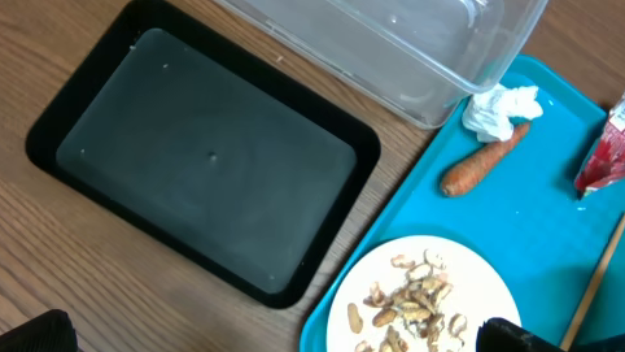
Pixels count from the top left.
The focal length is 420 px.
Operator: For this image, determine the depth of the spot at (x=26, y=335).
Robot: around 73 millimetres
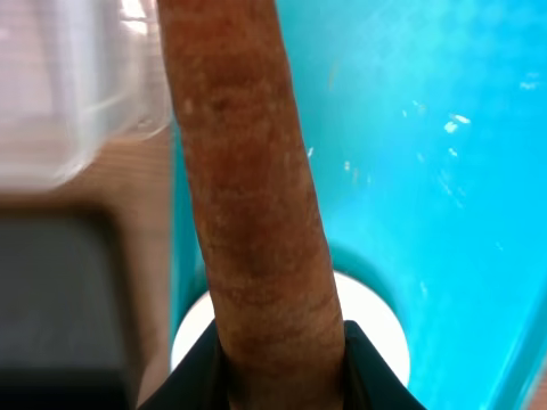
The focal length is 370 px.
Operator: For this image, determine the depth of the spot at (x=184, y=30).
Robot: around 71 millimetres
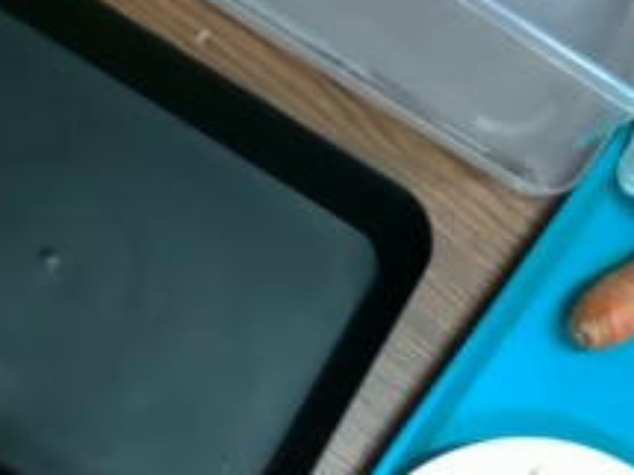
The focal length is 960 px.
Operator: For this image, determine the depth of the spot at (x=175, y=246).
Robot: around 404 millimetres
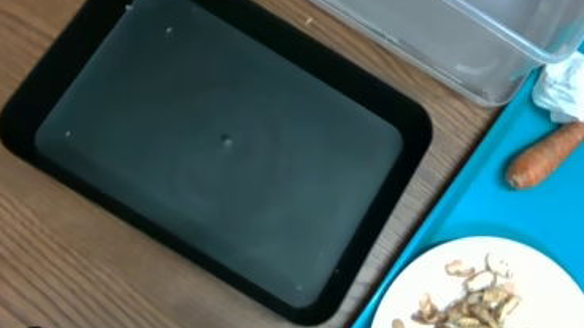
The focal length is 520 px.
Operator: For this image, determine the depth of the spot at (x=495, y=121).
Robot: around 420 millimetres
